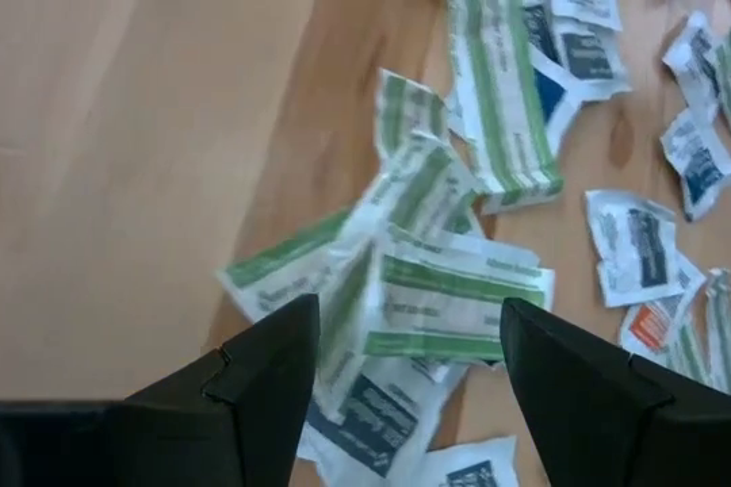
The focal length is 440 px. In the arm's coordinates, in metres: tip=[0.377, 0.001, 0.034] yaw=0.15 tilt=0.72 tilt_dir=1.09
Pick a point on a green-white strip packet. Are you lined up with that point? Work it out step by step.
Green-white strip packet: at (447, 286)
Where the gripper would land if lowered straight down: (396, 324)
Error right in the image ≈ 0.024 m
Error up in the image ≈ 0.013 m
Image right, in the arm's axes = (cos(yaw), sin(yaw)) = (cos(0.15), sin(0.15)) = (0.989, 0.149)
Image up, in the arm's axes = (-sin(yaw), cos(yaw)) = (-0.149, 0.989)
Move = error right * image right + error up * image up = 0.024 * (0.989, 0.149) + 0.013 * (-0.149, 0.989) = (0.022, 0.016) m
Target = tip + move = (0.377, 0.001) + (0.022, 0.016) = (0.399, 0.017) m
Length of the move = sqrt(0.022^2 + 0.016^2) = 0.027 m
Lined up (within 0.02 m)? 0.027 >= 0.02, so no
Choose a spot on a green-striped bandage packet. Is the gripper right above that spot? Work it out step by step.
Green-striped bandage packet: at (516, 171)
Where the gripper would land if lowered straight down: (396, 324)
Error right in the image ≈ 0.059 m
Error up in the image ≈ 0.058 m
Image right, in the arm's axes = (cos(yaw), sin(yaw)) = (cos(0.15), sin(0.15)) = (0.989, 0.149)
Image up, in the arm's axes = (-sin(yaw), cos(yaw)) = (-0.149, 0.989)
Move = error right * image right + error up * image up = 0.059 * (0.989, 0.149) + 0.058 * (-0.149, 0.989) = (0.050, 0.066) m
Target = tip + move = (0.377, 0.001) + (0.050, 0.066) = (0.427, 0.067) m
Length of the move = sqrt(0.050^2 + 0.066^2) = 0.083 m
Lined up (within 0.02 m)? 0.083 >= 0.02, so no
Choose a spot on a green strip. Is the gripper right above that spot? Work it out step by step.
Green strip: at (248, 271)
Where the gripper would land if lowered straight down: (396, 324)
Error right in the image ≈ -0.036 m
Error up in the image ≈ 0.015 m
Image right, in the arm's axes = (cos(yaw), sin(yaw)) = (cos(0.15), sin(0.15)) = (0.989, 0.149)
Image up, in the arm's axes = (-sin(yaw), cos(yaw)) = (-0.149, 0.989)
Move = error right * image right + error up * image up = -0.036 * (0.989, 0.149) + 0.015 * (-0.149, 0.989) = (-0.038, 0.009) m
Target = tip + move = (0.377, 0.001) + (-0.038, 0.009) = (0.339, 0.010) m
Length of the move = sqrt((-0.038)^2 + 0.009^2) = 0.039 m
Lined up (within 0.02 m)? 0.039 >= 0.02, so no
